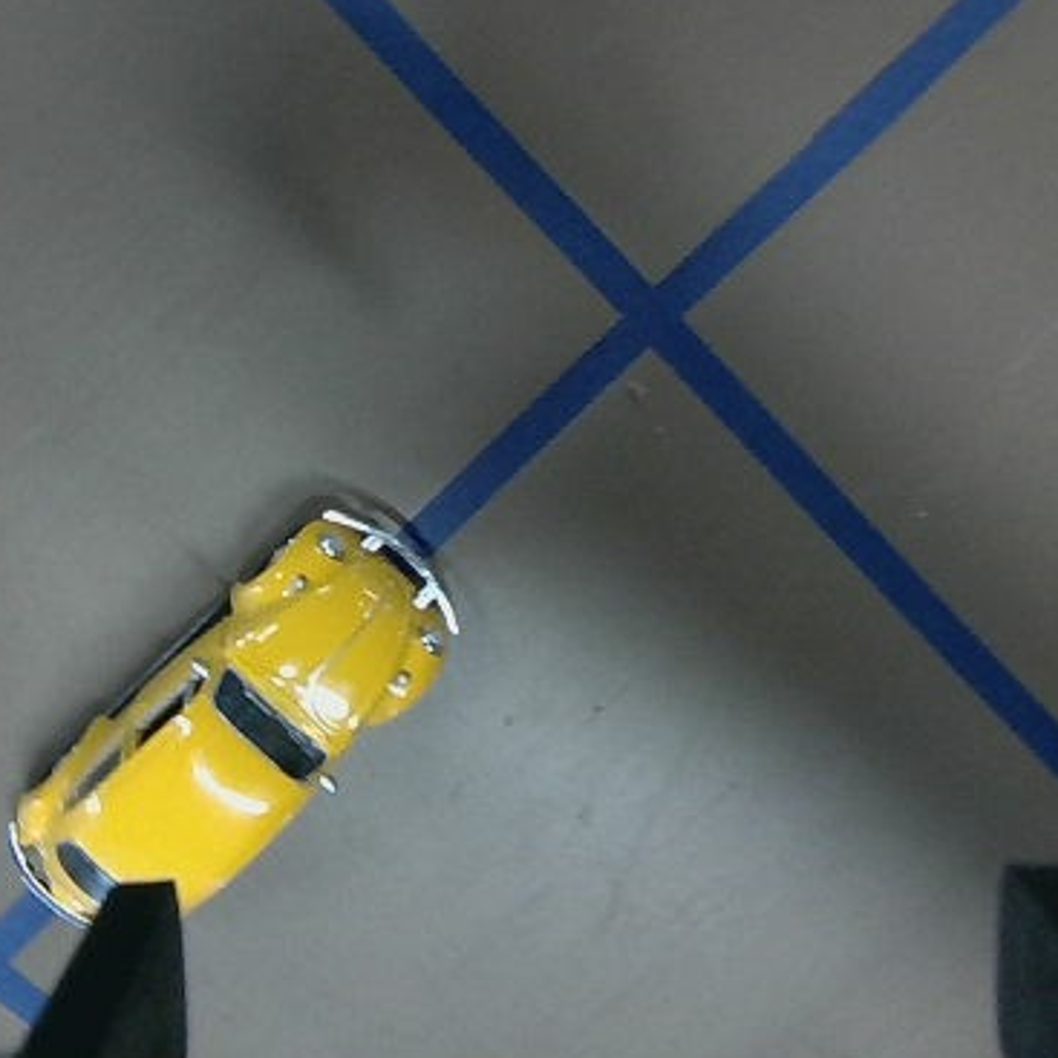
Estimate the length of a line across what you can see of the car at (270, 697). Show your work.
Real size ≈ 12.4 cm
Endpoints: (51, 907), (423, 553)
Size in the image = √((423 − 51)² + (907 − 553)²) = 514 px
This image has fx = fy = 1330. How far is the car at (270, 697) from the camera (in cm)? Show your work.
Distance from the camera = focal length × real size / size in the image = 1330 × 12.4 / 514 = 32.1 cm
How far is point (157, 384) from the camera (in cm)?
31.7
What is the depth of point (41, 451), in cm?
31.9
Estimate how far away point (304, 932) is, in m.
0.350
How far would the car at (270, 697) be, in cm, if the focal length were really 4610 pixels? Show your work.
Distance from the camera = focal length × real size / size in the image = 4610 × 12.4 / 514 = 111.2 cm
